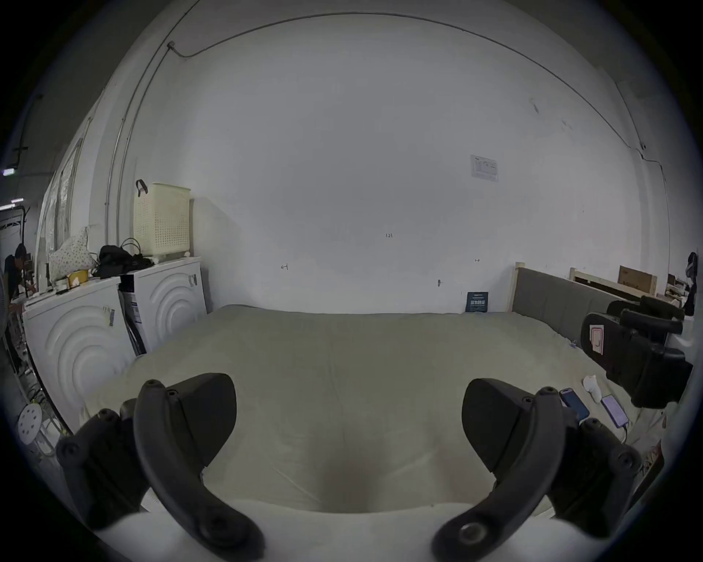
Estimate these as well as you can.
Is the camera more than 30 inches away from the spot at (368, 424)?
No

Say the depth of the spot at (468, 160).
42.4 inches

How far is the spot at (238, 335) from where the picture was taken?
33.7 inches

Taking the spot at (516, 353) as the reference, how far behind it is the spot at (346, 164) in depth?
17.6 inches

